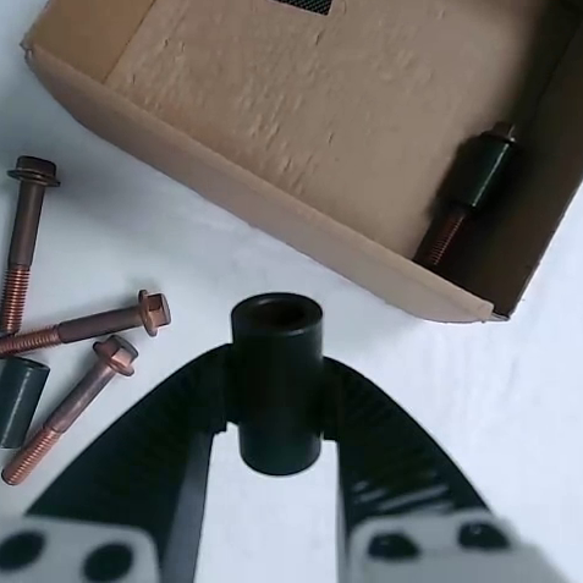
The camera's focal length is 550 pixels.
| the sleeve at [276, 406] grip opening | 1.9 cm |
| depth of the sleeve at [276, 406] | 12.3 cm |
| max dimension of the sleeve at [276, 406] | 4.4 cm |
